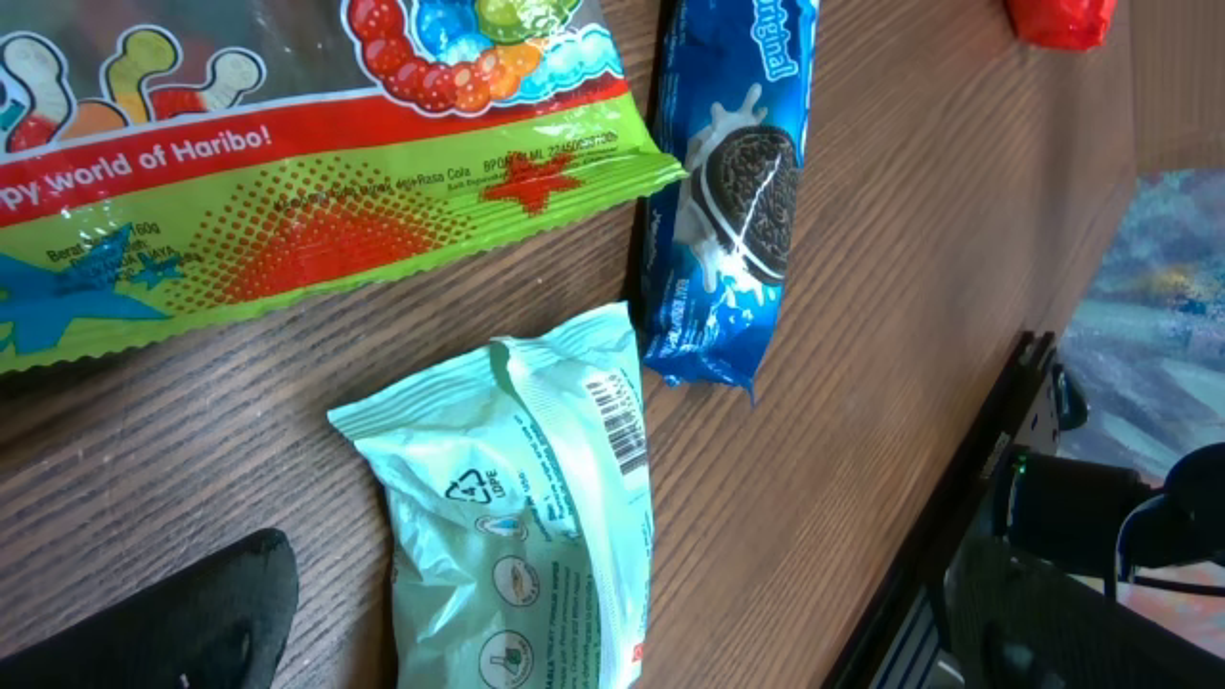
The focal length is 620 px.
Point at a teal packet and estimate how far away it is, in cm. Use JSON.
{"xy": [500, 441], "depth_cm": 12.8}
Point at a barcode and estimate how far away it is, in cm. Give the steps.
Location: (609, 391)
Endpoints: (604, 376), (640, 465)
Apparent size = √((640 - 604)² + (465 - 376)²) = 96 px
Real size ≈ 2.4 cm
Depth = focal length × real size / apparent size = 620 × 2.4 / 96 = 15.5 cm
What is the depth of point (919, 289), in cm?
34.9
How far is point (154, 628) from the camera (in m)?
0.063
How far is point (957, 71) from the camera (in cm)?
36.4
